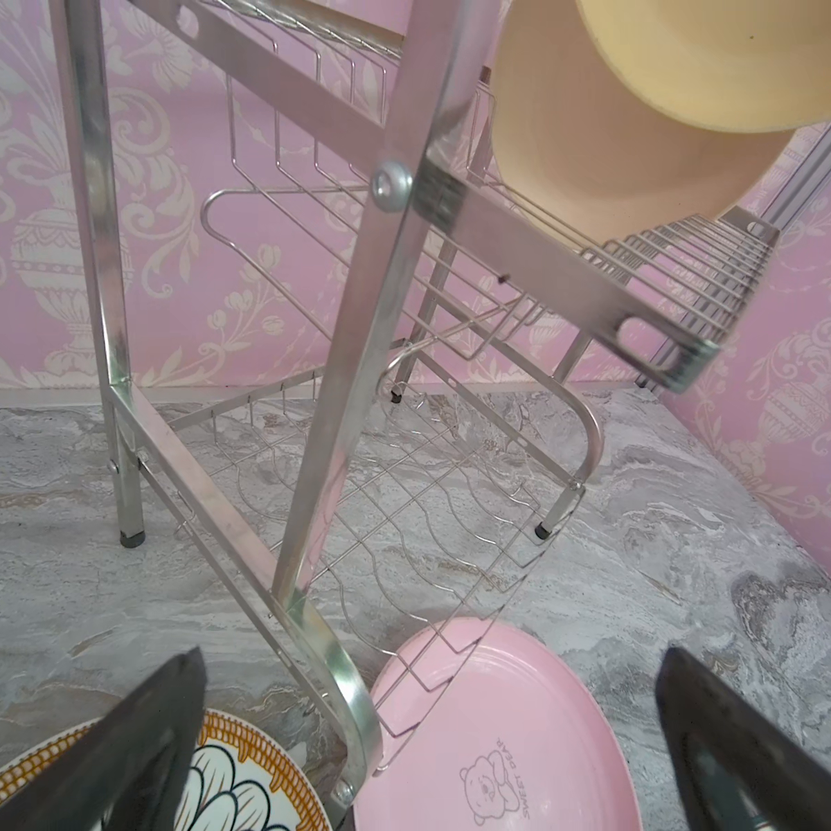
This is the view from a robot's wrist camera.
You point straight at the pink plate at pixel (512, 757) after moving 2.4 inches to the right and 11.0 inches down.
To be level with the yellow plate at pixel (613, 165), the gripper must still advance 9.9 inches.
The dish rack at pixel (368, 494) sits 14.9 inches from the gripper's fingertips.
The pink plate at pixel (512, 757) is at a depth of 13.4 inches.
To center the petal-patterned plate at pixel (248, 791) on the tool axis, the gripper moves 4.0 inches to the left and 8.3 inches down.
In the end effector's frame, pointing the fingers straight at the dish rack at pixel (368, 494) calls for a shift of 2.3 inches to the left and 7.6 inches down.
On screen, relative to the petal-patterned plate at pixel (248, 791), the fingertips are higher.
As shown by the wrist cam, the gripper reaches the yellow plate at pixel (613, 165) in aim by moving up.
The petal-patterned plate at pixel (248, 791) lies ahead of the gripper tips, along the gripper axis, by 3.3 inches.
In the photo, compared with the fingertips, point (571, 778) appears lower.
